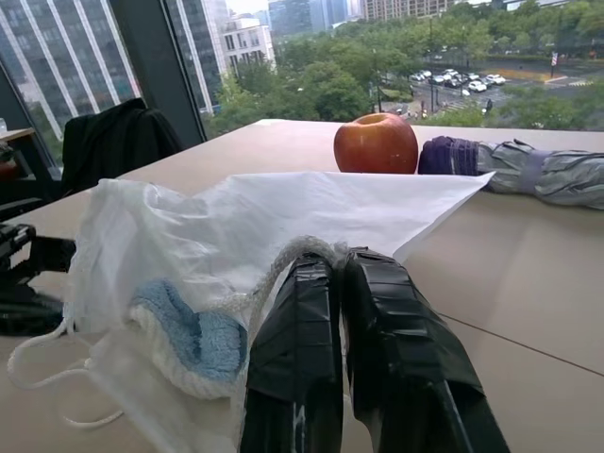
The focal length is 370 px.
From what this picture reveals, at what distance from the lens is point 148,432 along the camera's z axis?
7.21 inches

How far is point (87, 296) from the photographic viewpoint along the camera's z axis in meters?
0.188

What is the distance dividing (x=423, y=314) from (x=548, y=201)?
310mm

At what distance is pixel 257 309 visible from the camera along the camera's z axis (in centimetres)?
12.5

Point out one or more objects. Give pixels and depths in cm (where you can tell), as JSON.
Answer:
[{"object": "white cord", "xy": [274, 273]}, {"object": "towel", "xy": [193, 335], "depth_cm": 19.4}]

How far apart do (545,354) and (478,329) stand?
0.034 metres

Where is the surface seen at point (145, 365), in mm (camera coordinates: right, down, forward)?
(-80, 73, 194)

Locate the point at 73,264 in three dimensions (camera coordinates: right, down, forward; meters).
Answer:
(-0.114, 0.019, 0.188)

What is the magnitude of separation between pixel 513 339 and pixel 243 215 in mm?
165

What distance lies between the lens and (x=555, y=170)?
0.303 m

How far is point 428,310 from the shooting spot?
67 mm

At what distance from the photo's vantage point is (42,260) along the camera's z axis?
278 mm

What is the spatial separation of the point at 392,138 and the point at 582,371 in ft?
0.816

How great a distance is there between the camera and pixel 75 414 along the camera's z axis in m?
0.215

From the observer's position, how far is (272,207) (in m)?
0.224

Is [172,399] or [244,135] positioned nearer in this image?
[172,399]

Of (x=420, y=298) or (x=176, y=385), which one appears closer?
(x=420, y=298)
